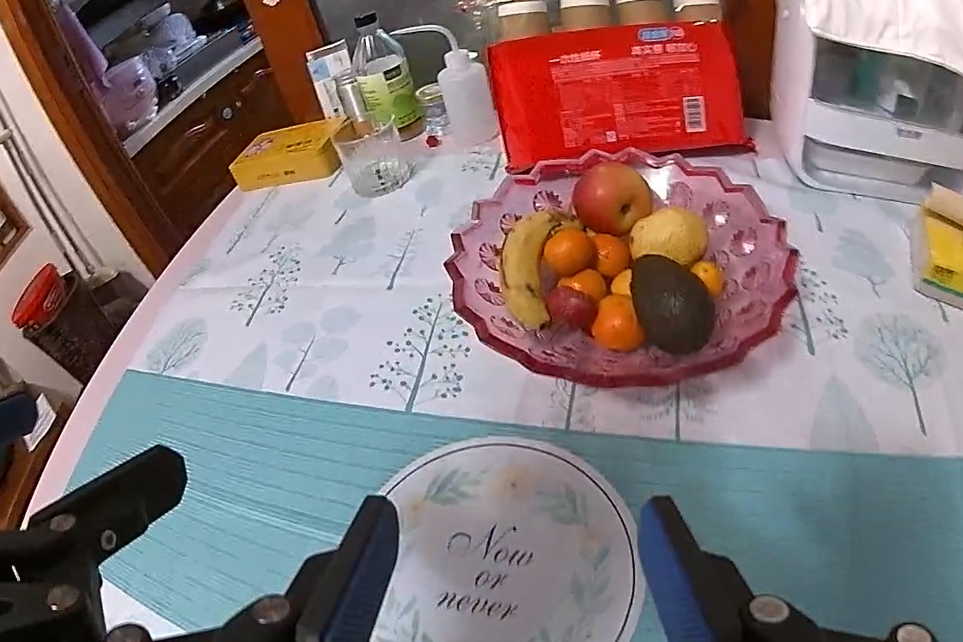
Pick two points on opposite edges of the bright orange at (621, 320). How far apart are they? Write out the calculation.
True span: about 4.2 cm
Endpoints: (613, 349), (629, 297)
Apparent span = sqrt((629 - 613)^2 + (349 - 297)^2) = 54 px
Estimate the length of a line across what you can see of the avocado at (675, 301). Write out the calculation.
True span: about 5.3 cm
Endpoints: (638, 317), (706, 288)
Apparent span = sqrt((706 - 638)^2 + (317 - 288)^2) = 74 px
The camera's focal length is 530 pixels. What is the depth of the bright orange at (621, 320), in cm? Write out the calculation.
Depth = focal length * true span / apparent span = 530 * 4.2 / 54 = 41.2 cm
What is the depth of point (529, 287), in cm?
40.0
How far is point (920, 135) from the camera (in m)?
0.387
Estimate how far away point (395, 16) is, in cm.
64.8
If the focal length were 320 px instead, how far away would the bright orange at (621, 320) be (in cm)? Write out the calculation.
Depth = focal length * true span / apparent span = 320 * 4.2 / 54 = 24.9 cm
